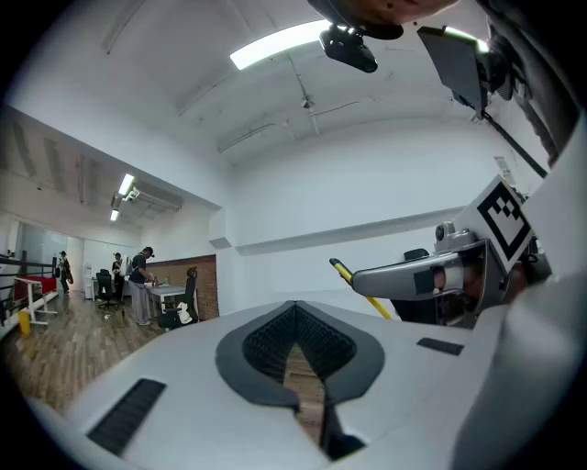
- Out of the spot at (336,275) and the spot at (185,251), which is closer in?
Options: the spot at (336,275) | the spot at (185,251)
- the spot at (336,275)
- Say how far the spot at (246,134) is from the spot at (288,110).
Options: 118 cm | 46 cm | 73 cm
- 73 cm
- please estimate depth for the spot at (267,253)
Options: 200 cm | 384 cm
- 200 cm
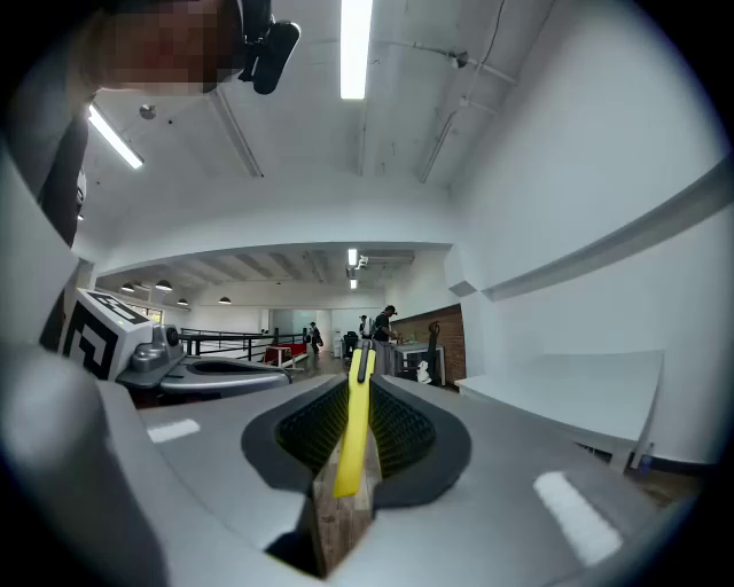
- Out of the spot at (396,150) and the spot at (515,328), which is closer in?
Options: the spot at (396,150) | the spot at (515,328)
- the spot at (515,328)
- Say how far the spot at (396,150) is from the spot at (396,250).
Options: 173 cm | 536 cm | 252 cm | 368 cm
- 252 cm
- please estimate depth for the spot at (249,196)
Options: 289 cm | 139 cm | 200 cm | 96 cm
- 200 cm
